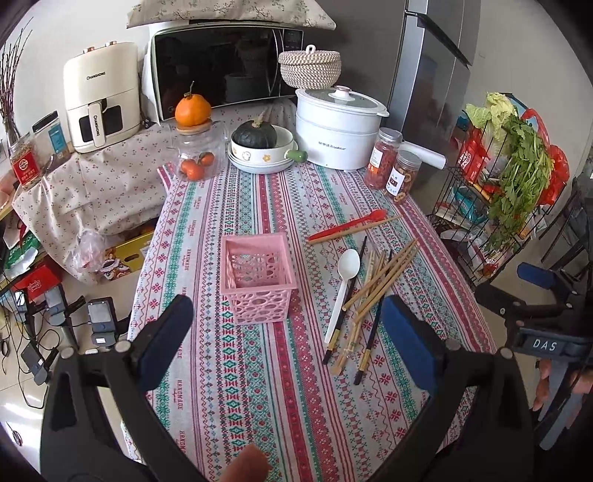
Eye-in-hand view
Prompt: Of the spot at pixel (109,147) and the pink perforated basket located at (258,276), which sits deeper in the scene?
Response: the spot at pixel (109,147)

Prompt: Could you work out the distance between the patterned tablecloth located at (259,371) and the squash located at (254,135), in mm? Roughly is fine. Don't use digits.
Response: four hundred fifty-three millimetres

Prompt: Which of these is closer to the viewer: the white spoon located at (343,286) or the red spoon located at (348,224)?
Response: the white spoon

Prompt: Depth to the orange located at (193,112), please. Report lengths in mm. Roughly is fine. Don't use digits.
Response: four hundred one millimetres

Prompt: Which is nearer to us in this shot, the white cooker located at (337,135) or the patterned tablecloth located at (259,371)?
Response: the patterned tablecloth

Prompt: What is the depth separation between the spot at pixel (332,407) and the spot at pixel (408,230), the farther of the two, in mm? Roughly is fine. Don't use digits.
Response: two hundred twenty-six millimetres

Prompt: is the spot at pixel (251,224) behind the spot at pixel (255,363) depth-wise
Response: yes

